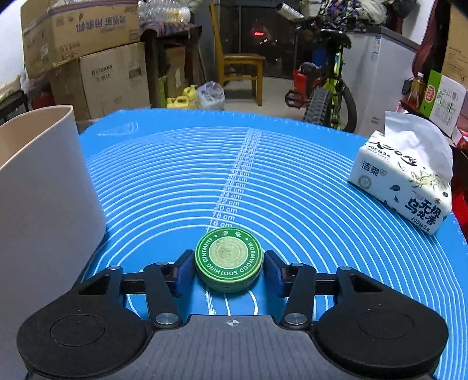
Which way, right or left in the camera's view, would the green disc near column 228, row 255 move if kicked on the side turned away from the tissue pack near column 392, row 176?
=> Right
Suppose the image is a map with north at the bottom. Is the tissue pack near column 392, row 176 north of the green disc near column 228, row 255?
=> No
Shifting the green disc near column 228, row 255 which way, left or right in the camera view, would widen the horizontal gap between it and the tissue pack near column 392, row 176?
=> Left
